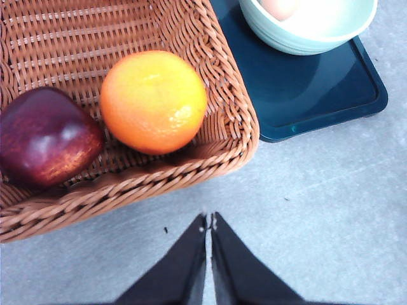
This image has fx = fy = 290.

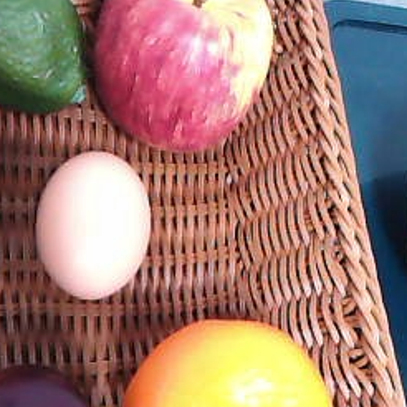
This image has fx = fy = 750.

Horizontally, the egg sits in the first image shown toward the right.
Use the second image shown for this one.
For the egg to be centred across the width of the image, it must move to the right.
